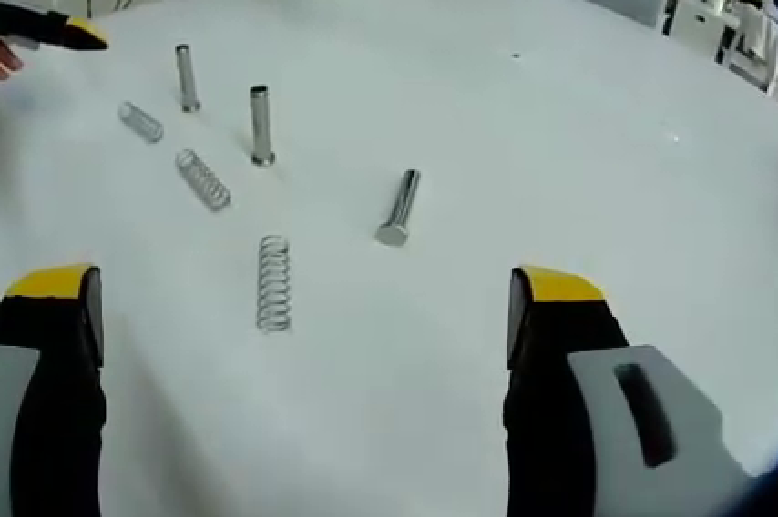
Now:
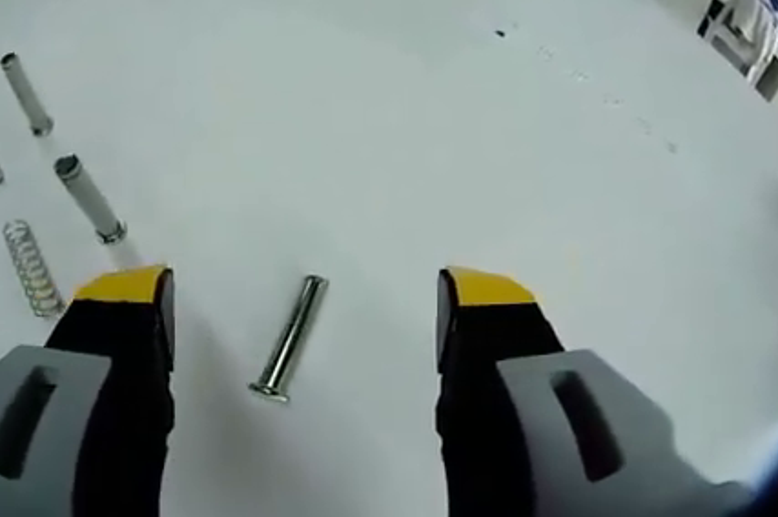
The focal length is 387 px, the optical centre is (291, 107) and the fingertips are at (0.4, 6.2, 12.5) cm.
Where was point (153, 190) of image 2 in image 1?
[288, 138]
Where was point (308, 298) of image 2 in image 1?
[409, 179]
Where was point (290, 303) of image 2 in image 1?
[397, 184]
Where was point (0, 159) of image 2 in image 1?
[158, 124]
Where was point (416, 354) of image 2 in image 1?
[491, 222]
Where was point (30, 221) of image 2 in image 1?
[194, 156]
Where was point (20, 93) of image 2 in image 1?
[183, 76]
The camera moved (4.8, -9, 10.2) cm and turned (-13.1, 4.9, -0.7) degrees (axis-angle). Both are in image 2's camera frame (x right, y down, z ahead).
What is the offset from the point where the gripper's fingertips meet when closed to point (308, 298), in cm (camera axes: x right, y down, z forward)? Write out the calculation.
Same point in image 1: (409, 179)
Lens distortion: large, but it mostly cancels out here
With the camera's turn undone = (409, 179) rotated by (13.1, -4.9, 0.7) degrees = (372, 90)
Shift in y = 90 - 298 = -208 px
Pixels from centre = 90 - 107 = -17 px
Depth = (focal length * move down - pixels from centre * move ahead) / shift = (387 * (-9) - (-17) * 10.2) / (-208) = (-3483 - (-173.4)) / (-208) = -3309.6 / (-208) = 15.9 cm
Right of the camera ~ 0.8 cm
Down from the camera ~ 8.6 cm
From the fingertips = (right, down, depth) - fingertips = (0.8, 8.6, 15.9) - (0.4, 6.2, 12.5) = (0.4, 2.4, 3.4) cm
Between the fingers? no
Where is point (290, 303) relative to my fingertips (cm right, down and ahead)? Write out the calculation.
Same point in image 1: (397, 184)
Lens distortion: large, but it mostly cancels out here
With the camera's turn undone = (397, 184) rotated by (13.1, -4.9, 0.7) degrees = (360, 95)
Shift in y = 95 - 303 = -208 px
Pixels from centre = 95 - 107 = -12 px
Depth = (focal length * move down - pixels from centre * move ahead) / shift = (387 * (-9) - (-12) * 10.2) / (-208) = (-3483 - (-122.4)) / (-208) = -3360.6 / (-208) = 16.2 cm
Right of the camera ~ -0.1 cm
Down from the camera ~ 9.0 cm
From the fingertips = (right, down, depth) - fingertips = (-0.1, 9.0, 16.2) - (0.4, 6.2, 12.5) = (-0.5, 2.8, 3.7) cm
Between the fingers? no
